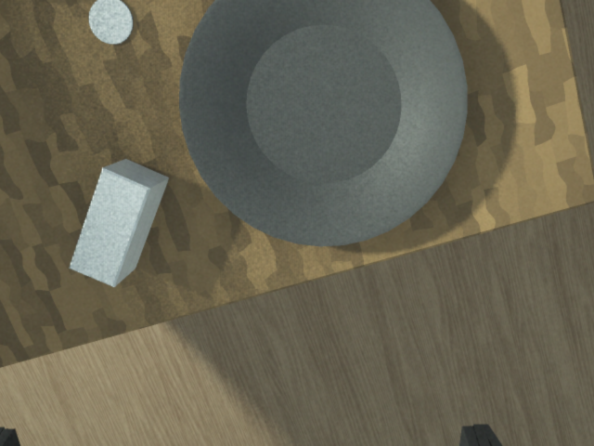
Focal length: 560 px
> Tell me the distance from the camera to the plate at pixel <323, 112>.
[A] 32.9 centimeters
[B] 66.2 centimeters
A
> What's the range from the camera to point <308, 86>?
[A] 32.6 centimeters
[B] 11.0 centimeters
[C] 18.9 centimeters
A
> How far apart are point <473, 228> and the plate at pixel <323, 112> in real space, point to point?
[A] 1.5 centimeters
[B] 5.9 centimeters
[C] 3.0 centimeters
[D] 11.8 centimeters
D
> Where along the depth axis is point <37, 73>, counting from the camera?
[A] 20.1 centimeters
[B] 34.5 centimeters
B
